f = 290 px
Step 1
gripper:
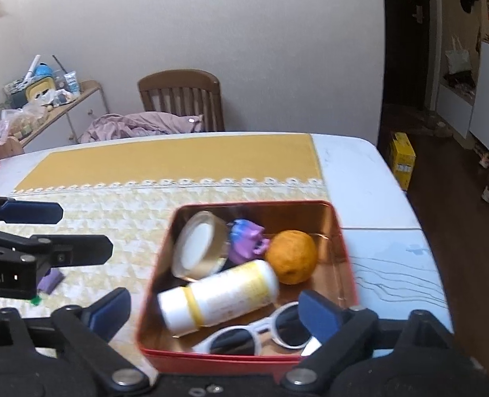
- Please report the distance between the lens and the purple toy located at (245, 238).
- 300 mm.
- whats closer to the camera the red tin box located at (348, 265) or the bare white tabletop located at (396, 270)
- The red tin box.
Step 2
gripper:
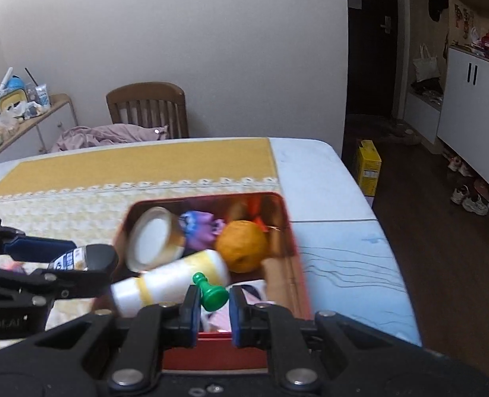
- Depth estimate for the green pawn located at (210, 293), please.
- 136 mm.
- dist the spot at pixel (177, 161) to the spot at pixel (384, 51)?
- 2801 mm.
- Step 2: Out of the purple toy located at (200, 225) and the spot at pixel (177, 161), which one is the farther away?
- The spot at pixel (177, 161).
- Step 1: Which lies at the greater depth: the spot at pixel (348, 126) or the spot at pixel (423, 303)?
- The spot at pixel (348, 126).
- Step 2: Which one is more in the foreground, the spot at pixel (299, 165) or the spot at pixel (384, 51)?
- The spot at pixel (299, 165).
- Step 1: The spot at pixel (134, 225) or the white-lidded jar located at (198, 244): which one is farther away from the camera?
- The spot at pixel (134, 225).
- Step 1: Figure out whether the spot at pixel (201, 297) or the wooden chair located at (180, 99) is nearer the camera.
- The spot at pixel (201, 297).
